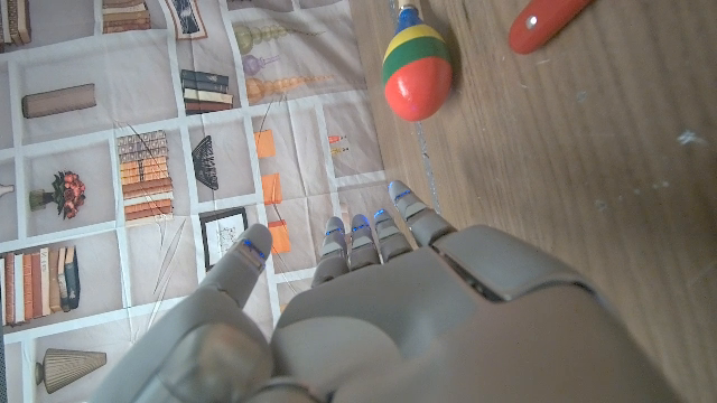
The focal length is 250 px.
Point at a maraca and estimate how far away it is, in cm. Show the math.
Pixel: (417, 59)
Edge pixels: (384, 58), (449, 64)
Span in the image = √((449 - 384)² + (64 - 58)²) = 65 px
True span ≈ 4.9 cm
Depth = focal length × true span / span in the image = 250 × 4.9 / 65 = 18.8 cm
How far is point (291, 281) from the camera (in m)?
0.522
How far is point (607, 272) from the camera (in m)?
0.114
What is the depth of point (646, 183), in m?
0.093
